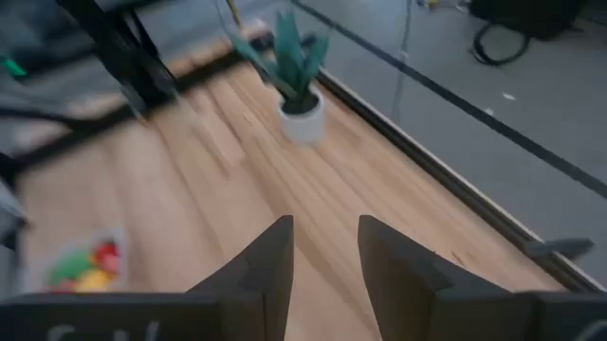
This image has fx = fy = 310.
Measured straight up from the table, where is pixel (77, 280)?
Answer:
roughly 35 mm
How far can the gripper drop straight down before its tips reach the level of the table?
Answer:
roughly 396 mm
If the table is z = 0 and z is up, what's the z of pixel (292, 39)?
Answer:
roughly 212 mm
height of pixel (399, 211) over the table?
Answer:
roughly 0 mm
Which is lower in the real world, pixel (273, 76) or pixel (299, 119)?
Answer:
pixel (299, 119)
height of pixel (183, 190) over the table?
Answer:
roughly 0 mm
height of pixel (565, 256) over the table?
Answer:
roughly 18 mm
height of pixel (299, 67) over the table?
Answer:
roughly 171 mm
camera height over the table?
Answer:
roughly 496 mm
